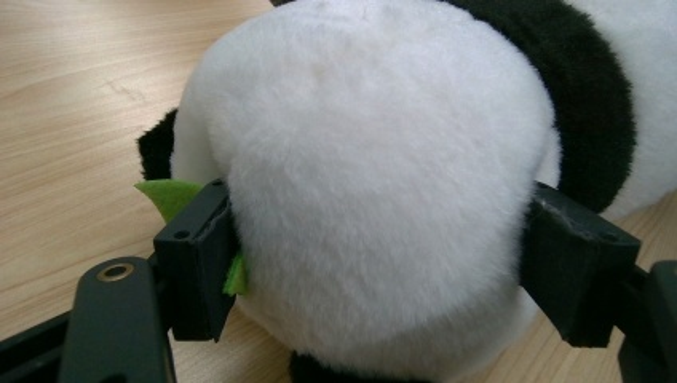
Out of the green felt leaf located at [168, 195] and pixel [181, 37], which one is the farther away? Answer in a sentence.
Of the green felt leaf located at [168, 195] and pixel [181, 37], the more remote from the camera is pixel [181, 37].
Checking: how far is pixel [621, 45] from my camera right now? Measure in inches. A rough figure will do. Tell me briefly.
The camera sees pixel [621, 45] at a depth of 4 in.
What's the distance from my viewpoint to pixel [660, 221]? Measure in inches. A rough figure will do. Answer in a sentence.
From where the picture was taken, pixel [660, 221] is about 9 in away.
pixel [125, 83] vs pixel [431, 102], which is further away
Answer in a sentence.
Of pixel [125, 83] and pixel [431, 102], the one sitting further away is pixel [125, 83].
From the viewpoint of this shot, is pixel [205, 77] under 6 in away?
yes
